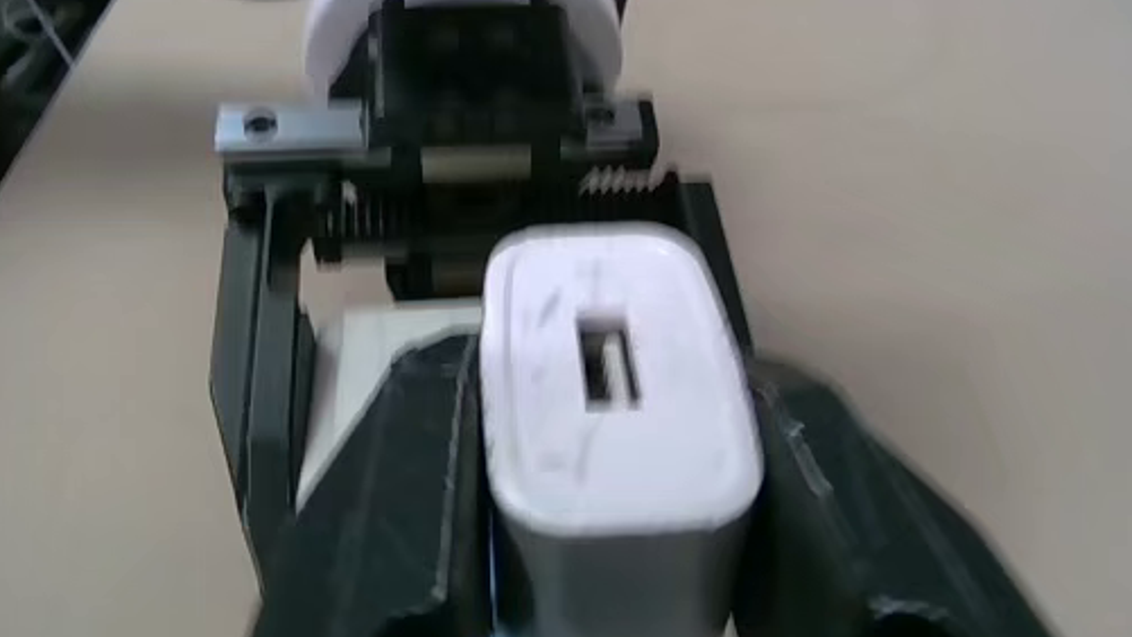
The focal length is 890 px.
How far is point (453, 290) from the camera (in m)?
0.178
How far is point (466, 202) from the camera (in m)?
0.169
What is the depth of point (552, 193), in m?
0.168
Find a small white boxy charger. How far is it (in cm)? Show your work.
Pixel: (624, 455)
Edges: (499, 516), (748, 507)
Apparent span = √((748 - 499)² + (516 - 507)²) = 249 px
Actual span ≈ 1.9 cm
Depth = focal length · actual span / apparent span = 890 · 1.9 / 249 = 6.8 cm
